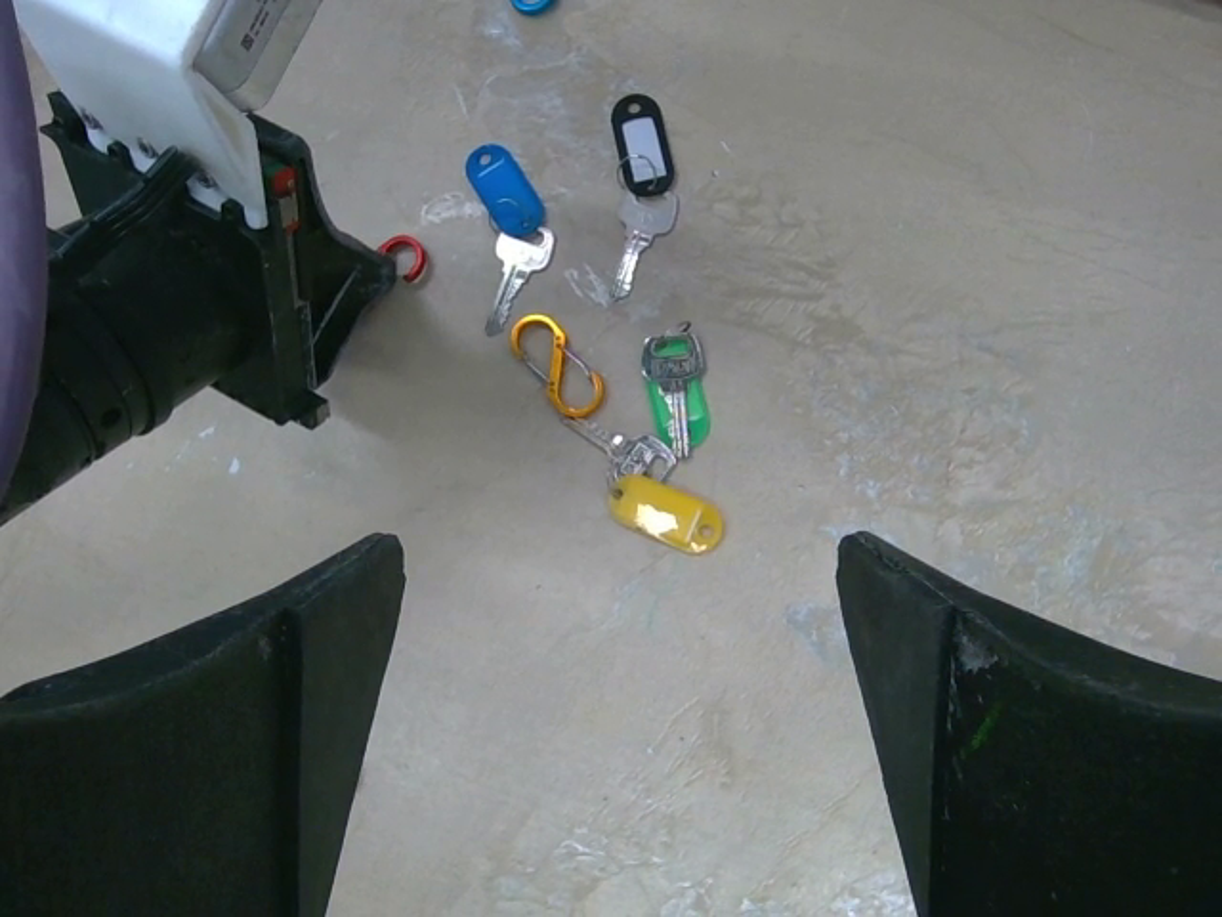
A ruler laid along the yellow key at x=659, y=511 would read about 4.9 cm.
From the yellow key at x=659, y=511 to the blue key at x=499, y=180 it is 16.4 cm.
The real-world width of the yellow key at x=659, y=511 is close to 2.2 cm.
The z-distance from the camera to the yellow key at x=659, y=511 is 31.0 cm.
